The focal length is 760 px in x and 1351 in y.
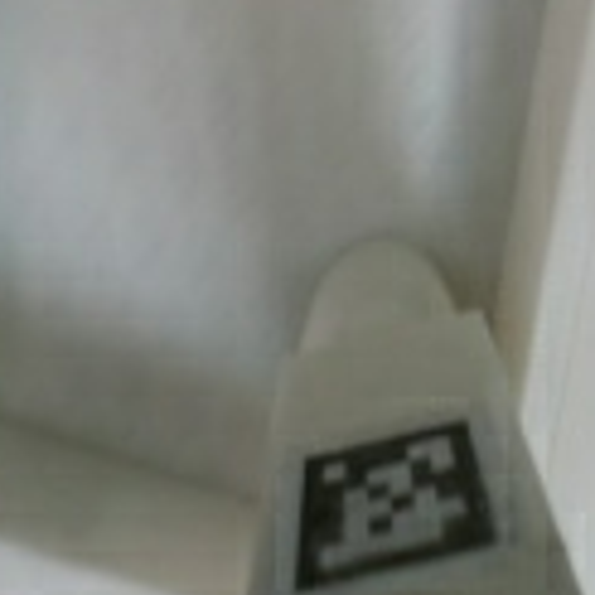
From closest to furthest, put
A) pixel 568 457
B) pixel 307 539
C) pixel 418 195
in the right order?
pixel 307 539 < pixel 568 457 < pixel 418 195

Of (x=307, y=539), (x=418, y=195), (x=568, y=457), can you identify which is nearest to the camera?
(x=307, y=539)

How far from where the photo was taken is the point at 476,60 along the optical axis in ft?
0.451

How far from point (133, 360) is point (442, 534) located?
86 mm

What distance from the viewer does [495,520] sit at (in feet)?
0.247

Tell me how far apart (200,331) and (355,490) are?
0.068 metres

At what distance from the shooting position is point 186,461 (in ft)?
0.497

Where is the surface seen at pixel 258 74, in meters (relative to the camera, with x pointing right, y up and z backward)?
(-0.007, 0.023, -0.140)

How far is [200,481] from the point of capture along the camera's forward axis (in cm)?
15.2

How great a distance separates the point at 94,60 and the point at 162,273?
0.024 metres

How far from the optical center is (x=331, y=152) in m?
0.141

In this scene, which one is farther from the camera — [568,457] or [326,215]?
[326,215]

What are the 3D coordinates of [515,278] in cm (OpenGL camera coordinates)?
(3.9, 0.2, -13.3)

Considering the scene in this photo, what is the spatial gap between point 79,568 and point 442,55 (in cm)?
8.0

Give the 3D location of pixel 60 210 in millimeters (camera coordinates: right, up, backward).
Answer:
(-42, 9, -146)

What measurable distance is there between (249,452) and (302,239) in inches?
1.02

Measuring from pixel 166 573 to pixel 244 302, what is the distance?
31 millimetres

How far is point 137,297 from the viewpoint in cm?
14.7

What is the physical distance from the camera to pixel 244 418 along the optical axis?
5.89 inches

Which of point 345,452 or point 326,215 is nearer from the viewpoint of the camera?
point 345,452

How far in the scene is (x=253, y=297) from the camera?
146 millimetres

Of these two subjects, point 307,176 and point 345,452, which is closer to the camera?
point 345,452

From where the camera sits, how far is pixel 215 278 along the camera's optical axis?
0.146m
